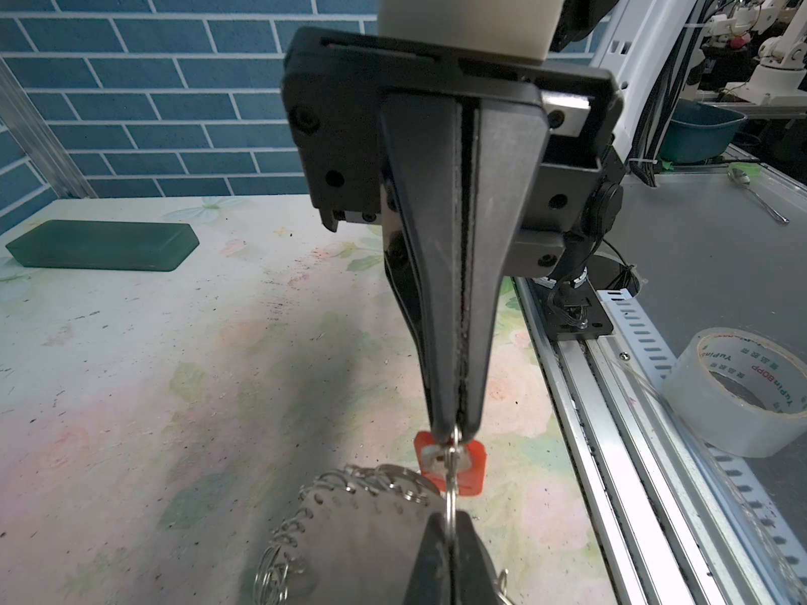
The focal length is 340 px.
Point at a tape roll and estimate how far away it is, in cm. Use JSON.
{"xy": [740, 381], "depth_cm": 31.6}
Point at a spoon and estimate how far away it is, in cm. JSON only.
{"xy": [737, 173], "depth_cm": 63.4}
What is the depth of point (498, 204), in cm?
8.2
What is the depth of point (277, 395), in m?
0.31
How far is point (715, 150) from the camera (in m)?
0.66
